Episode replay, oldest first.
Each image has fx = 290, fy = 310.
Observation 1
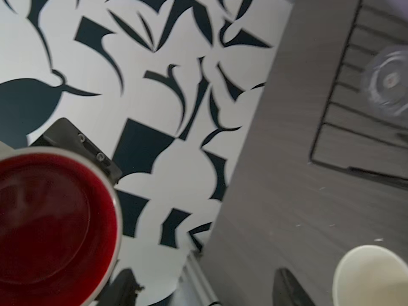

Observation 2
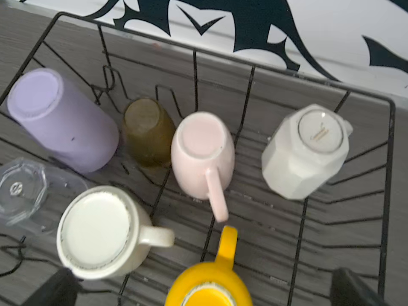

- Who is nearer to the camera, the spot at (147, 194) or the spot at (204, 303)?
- The spot at (204, 303).
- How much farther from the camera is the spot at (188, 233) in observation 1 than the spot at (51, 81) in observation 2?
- 52.5 centimeters.
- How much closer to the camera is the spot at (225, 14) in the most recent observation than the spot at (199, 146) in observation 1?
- 34.1 centimeters.
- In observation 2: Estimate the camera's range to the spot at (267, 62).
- 50.7 centimeters.
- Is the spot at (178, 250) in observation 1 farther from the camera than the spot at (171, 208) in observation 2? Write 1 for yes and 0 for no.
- 1
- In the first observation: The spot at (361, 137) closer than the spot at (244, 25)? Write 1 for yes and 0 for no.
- 1
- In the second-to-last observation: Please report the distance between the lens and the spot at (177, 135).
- 75.7 centimeters.
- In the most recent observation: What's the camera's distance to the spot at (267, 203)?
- 40.7 centimeters.
